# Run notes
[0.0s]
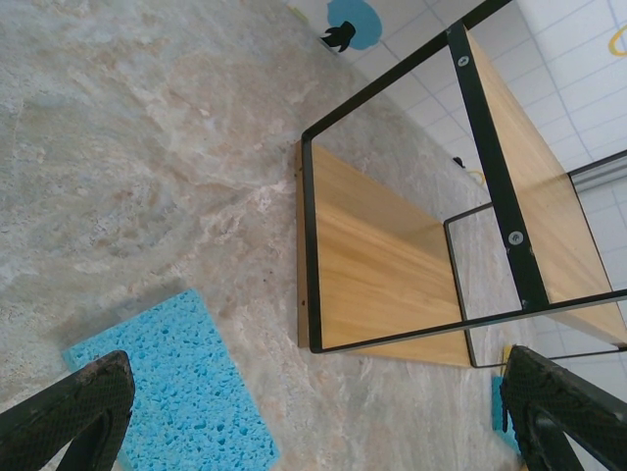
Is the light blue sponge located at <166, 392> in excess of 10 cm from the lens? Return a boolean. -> True
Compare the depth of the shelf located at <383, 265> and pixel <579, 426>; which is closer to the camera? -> Pixel <579, 426> sits closer.
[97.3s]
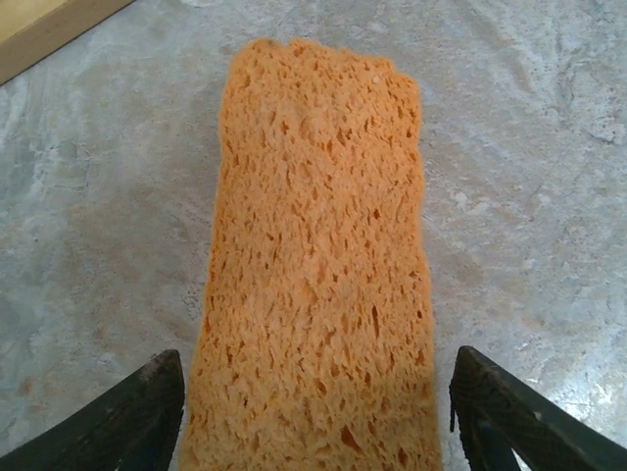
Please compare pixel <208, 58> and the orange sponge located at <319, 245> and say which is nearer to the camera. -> It's the orange sponge located at <319, 245>.
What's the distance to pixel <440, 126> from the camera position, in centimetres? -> I'd estimate 11.9 cm.
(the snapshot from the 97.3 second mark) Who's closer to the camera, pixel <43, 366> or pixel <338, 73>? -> Pixel <338, 73>.
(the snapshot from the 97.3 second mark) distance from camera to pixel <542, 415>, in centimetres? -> The camera is 6.2 cm from pixel <542, 415>.
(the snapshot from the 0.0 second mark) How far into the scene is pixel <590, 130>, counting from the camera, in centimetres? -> Depth: 70.3 cm.
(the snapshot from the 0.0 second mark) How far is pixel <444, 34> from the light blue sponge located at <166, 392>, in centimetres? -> Approximately 29.3 cm.
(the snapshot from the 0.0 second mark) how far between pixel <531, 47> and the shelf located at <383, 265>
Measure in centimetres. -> roughly 41.9 cm
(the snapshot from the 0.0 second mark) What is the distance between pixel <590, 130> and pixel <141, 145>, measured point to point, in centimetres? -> It comes to 78.4 cm.
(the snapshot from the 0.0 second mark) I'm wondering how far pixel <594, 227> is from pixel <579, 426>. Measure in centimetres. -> About 92.4 cm apart.
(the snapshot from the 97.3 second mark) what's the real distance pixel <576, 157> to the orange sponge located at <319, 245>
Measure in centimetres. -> Around 8.7 cm.
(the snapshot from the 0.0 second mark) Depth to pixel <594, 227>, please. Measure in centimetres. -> Estimated at 80.8 cm.
